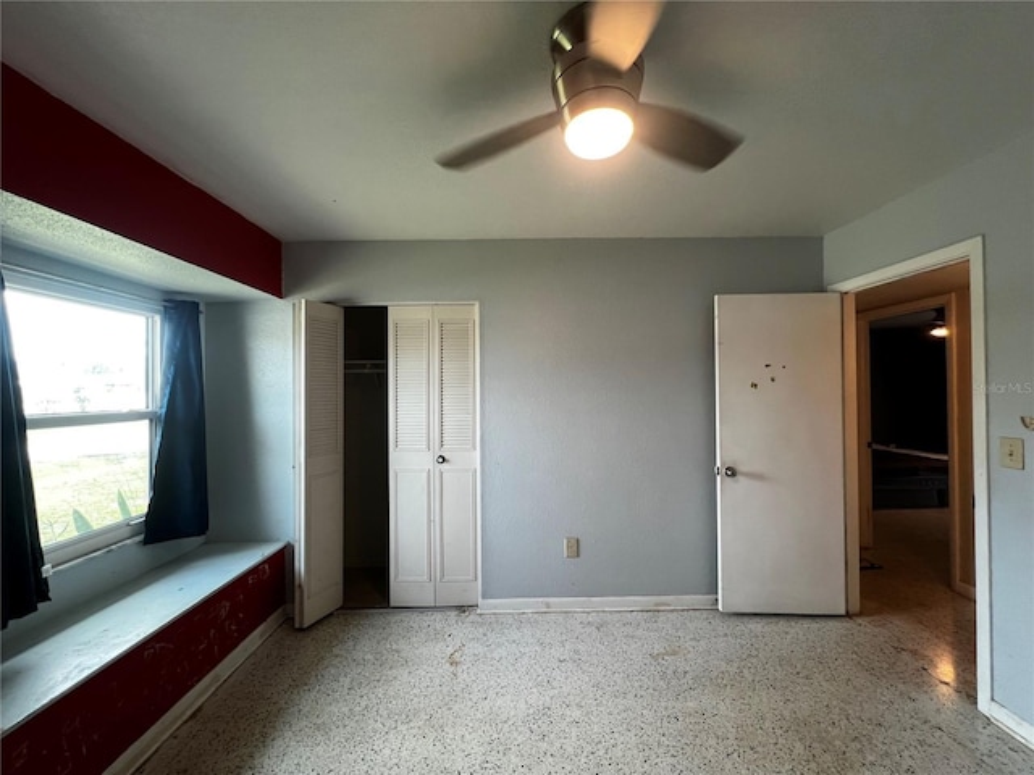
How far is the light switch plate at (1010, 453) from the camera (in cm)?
164.6
